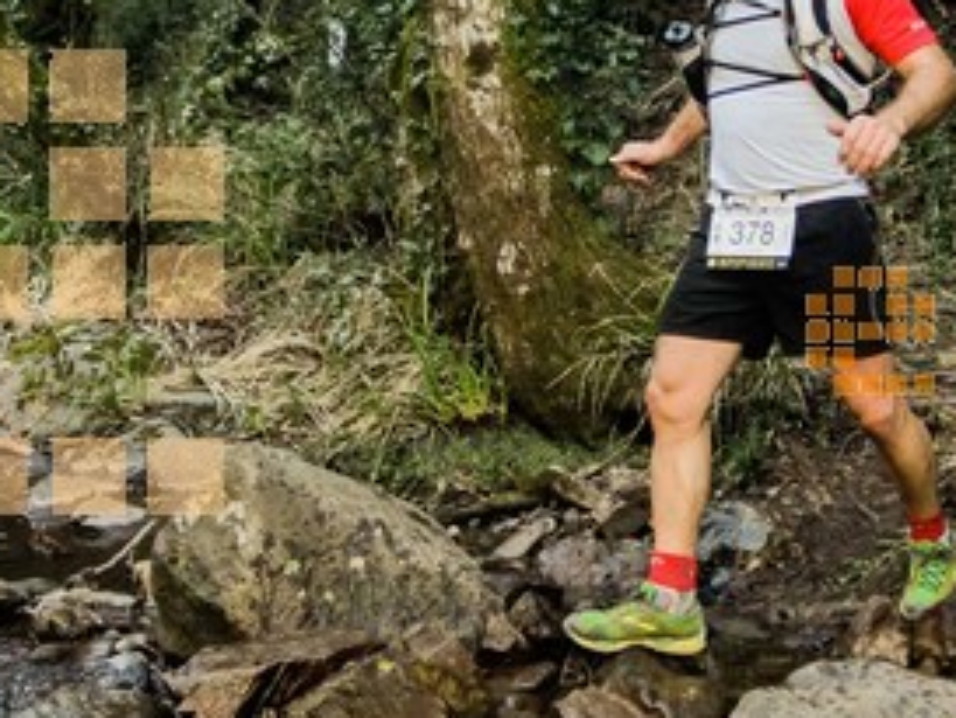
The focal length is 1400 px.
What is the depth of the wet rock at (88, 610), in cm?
464.1
